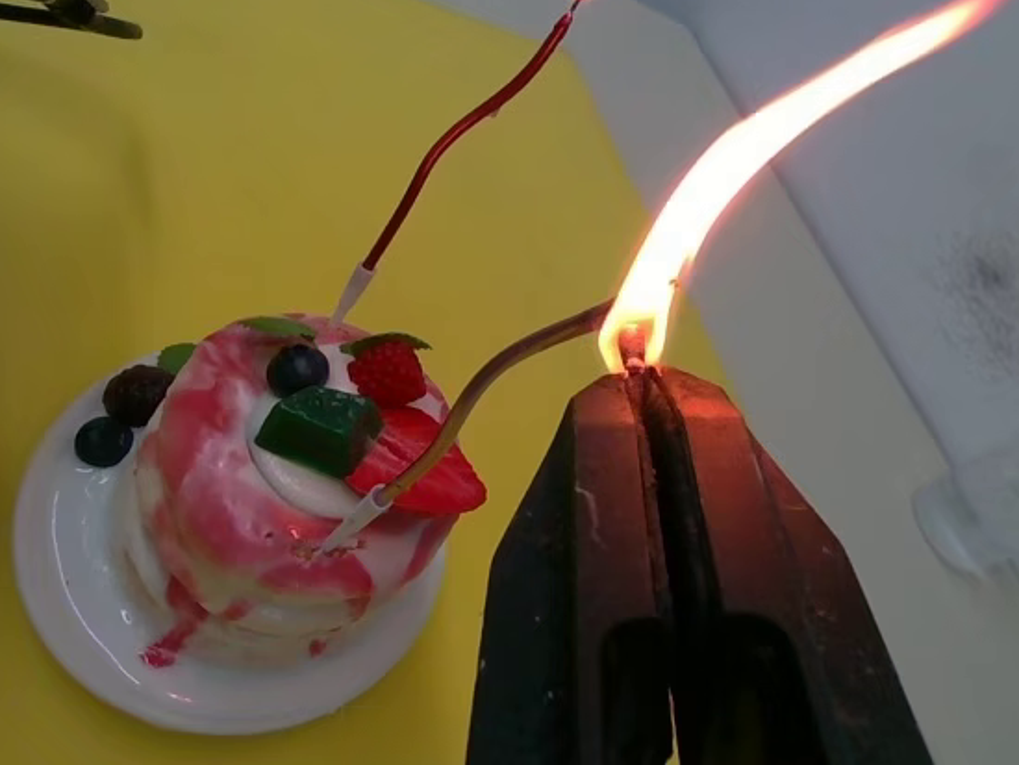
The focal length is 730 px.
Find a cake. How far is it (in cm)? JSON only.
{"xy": [275, 421], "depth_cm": 16.3}
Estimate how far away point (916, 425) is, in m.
0.621
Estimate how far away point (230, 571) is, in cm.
16.1
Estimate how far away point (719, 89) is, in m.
0.821
